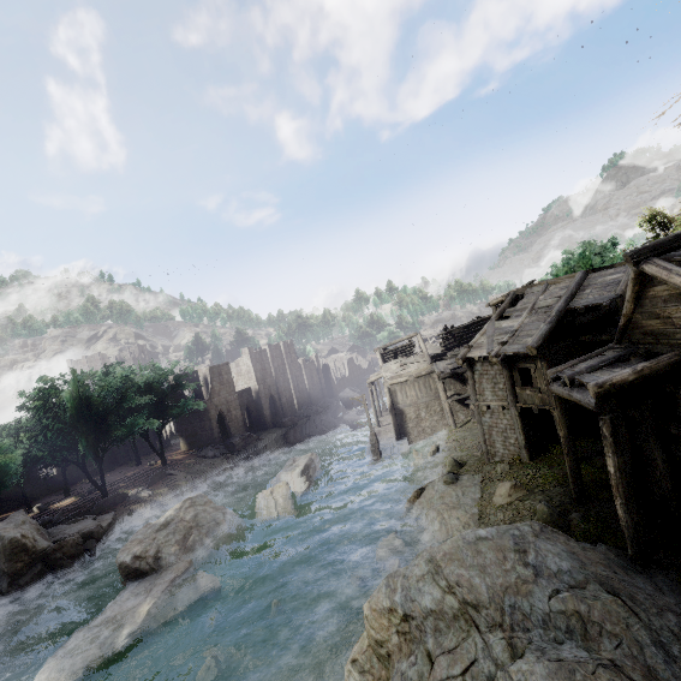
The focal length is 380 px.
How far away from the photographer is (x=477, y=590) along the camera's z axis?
30.8 ft

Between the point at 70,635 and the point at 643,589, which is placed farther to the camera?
the point at 70,635

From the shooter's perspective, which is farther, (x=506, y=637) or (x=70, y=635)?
(x=70, y=635)

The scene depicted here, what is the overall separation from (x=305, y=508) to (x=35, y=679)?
639 inches

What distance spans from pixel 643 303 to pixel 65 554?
104ft

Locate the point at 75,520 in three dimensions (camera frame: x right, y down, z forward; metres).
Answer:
(-19.70, 13.40, 28.28)

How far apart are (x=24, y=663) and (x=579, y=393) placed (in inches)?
974

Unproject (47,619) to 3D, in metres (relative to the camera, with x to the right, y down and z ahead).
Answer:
(-14.91, 14.19, 19.46)

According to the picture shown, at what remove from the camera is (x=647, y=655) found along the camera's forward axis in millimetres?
7124

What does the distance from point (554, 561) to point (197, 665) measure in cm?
1298

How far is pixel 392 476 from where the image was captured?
29.0m

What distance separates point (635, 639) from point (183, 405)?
4323 centimetres

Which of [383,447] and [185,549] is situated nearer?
[185,549]

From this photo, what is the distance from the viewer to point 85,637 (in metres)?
16.0

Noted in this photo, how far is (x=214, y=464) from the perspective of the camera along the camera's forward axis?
4294 cm

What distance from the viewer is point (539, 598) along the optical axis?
8.62 metres

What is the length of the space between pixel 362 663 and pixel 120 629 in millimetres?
11733

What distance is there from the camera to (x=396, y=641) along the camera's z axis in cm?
966

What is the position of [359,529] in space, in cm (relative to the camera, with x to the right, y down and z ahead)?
(106, 1077, 2214)

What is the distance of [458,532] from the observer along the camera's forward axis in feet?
54.9

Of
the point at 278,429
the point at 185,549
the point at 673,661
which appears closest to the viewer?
the point at 673,661

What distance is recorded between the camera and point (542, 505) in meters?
13.8

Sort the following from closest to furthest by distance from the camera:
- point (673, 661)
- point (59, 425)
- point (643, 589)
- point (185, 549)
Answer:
point (673, 661) → point (643, 589) → point (185, 549) → point (59, 425)
